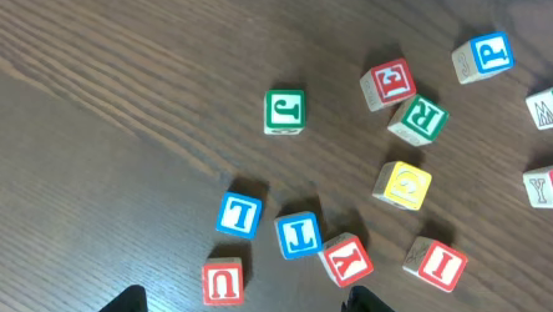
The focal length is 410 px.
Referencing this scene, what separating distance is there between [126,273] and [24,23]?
235 millimetres

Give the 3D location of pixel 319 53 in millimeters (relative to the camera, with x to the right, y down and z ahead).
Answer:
(36, -89, 358)

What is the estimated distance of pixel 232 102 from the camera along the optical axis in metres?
0.346

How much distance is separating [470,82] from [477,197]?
9.9cm

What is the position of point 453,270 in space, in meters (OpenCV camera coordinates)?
(0.135, 0.087, 0.318)

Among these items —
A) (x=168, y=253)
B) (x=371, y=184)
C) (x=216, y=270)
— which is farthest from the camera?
(x=371, y=184)

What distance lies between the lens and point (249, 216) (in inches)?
12.12

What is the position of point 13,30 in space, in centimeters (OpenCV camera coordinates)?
(-23.0, -11.0, 33.5)

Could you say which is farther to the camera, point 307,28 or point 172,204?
point 307,28

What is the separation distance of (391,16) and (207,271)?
0.267 meters

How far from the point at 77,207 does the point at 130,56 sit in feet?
0.447

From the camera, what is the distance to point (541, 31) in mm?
377

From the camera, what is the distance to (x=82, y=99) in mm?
335

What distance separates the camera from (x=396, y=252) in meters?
0.346

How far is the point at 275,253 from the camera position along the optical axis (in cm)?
33.7

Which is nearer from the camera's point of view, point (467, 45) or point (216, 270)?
point (216, 270)

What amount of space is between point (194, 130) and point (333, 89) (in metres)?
0.124

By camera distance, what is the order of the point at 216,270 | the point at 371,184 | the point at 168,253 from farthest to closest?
the point at 371,184
the point at 168,253
the point at 216,270

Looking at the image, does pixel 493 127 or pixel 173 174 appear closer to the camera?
pixel 173 174

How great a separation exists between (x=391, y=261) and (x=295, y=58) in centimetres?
19.0

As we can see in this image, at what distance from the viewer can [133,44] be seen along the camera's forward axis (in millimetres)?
344

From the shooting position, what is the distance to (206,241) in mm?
333

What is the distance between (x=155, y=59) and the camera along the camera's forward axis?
1.129ft
